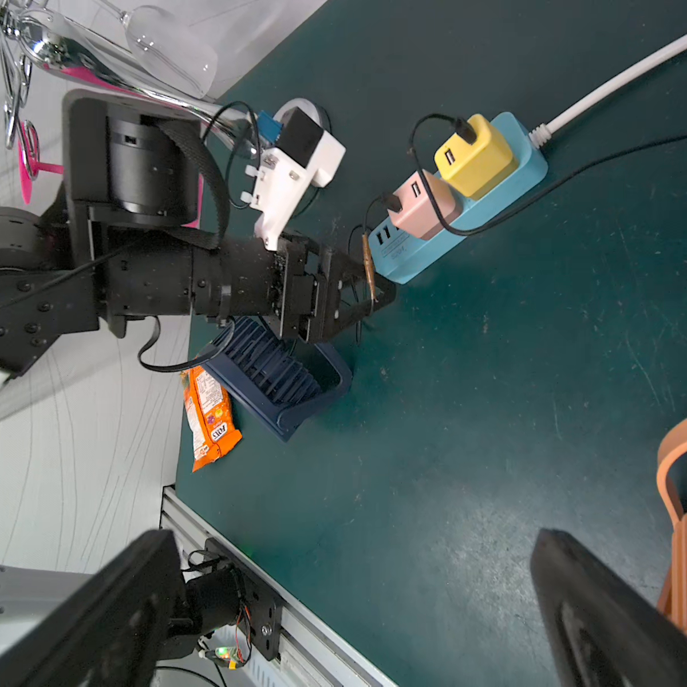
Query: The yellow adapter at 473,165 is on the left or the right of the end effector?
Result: Right
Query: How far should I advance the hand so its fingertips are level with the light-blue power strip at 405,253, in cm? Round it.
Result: About 28 cm
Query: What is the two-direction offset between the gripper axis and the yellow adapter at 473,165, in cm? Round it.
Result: 9 cm right, 7 cm up
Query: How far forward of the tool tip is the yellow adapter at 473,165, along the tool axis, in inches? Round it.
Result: About 9 in
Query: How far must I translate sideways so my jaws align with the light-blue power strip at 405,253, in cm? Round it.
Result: 6 cm right
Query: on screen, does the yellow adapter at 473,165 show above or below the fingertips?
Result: Above
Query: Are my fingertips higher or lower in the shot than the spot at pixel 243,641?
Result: Higher
